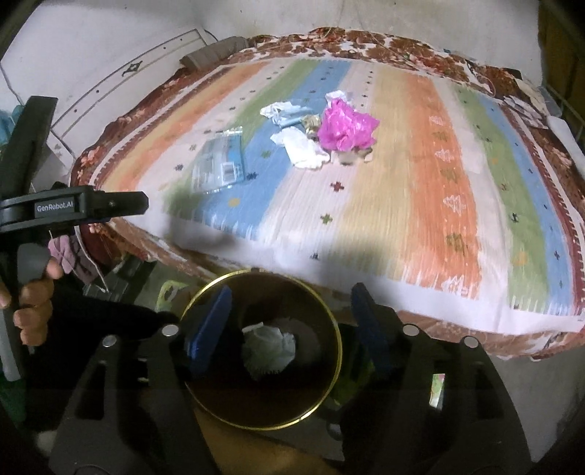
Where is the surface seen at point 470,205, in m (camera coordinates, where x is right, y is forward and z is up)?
(0.289, 0.279, 0.050)

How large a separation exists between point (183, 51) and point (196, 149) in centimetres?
114.4

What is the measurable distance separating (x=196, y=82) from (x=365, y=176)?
915 mm

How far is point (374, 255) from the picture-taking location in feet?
0.874

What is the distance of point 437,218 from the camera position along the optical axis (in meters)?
0.276

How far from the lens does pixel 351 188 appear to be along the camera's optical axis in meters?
0.319

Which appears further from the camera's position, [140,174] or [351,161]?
[140,174]

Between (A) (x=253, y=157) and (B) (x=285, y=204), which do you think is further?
(A) (x=253, y=157)

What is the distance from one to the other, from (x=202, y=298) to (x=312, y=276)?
7.12 inches

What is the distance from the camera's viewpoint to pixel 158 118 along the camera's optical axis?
0.608m

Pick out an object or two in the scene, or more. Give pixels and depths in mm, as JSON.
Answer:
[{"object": "gold-rimmed bin", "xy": [331, 380], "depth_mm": 244}]

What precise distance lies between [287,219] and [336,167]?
123 millimetres

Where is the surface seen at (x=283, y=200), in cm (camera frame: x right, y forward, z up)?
(-1.3, 32.3, 5.4)

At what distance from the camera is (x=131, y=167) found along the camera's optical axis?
0.459 metres

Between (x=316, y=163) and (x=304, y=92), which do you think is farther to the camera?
(x=304, y=92)

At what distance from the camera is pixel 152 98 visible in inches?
29.49

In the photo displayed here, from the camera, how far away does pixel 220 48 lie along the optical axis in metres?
0.874

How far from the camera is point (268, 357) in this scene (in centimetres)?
43.7
